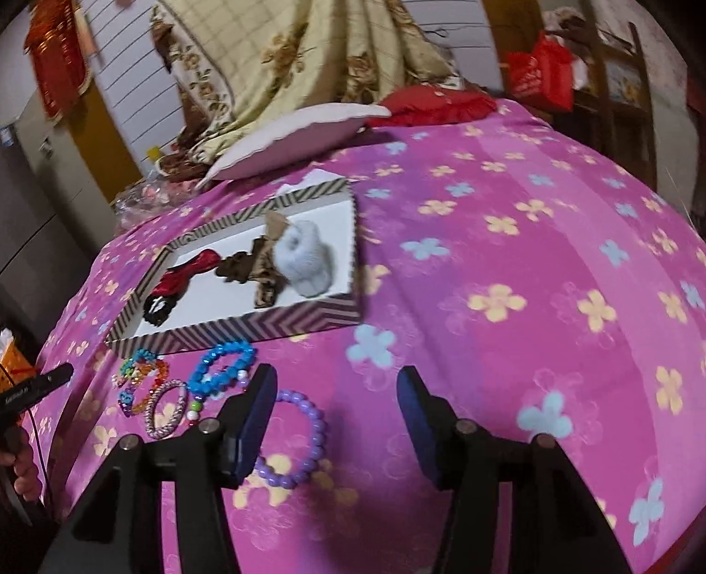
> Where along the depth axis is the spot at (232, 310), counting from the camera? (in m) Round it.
0.28 metres
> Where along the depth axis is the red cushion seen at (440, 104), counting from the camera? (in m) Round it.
0.55 metres
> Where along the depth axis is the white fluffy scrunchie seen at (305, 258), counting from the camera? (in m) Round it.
0.23 metres
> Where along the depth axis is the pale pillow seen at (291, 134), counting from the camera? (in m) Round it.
0.49 metres
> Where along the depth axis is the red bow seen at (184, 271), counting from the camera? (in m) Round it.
0.35 metres
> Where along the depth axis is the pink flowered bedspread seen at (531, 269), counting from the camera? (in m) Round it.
0.21 metres
